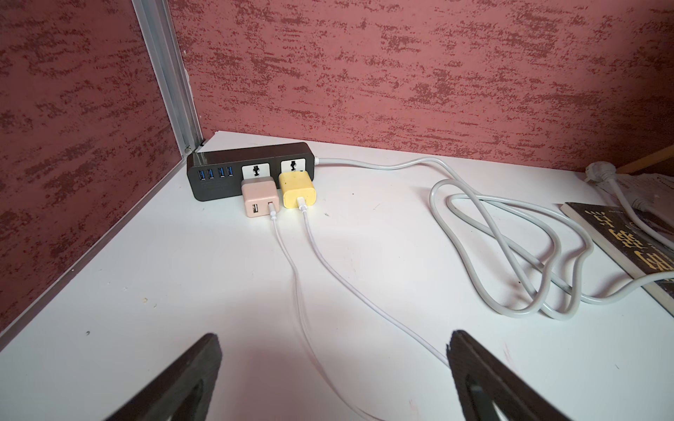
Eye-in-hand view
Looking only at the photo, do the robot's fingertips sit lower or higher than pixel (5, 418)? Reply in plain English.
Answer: In the photo, the robot's fingertips appear higher than pixel (5, 418).
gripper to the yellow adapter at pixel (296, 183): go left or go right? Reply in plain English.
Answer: The yellow adapter at pixel (296, 183) lies to the gripper's left.
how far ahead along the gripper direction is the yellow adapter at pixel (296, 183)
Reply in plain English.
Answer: To be level with the yellow adapter at pixel (296, 183), the gripper must still advance 225mm.
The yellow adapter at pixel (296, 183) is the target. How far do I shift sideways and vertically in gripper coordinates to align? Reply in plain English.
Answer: The alignment correction needed for the yellow adapter at pixel (296, 183) in the end effector's frame is 50mm left and 23mm down.
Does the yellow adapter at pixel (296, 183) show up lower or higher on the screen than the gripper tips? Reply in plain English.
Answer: The yellow adapter at pixel (296, 183) is higher in the shot.
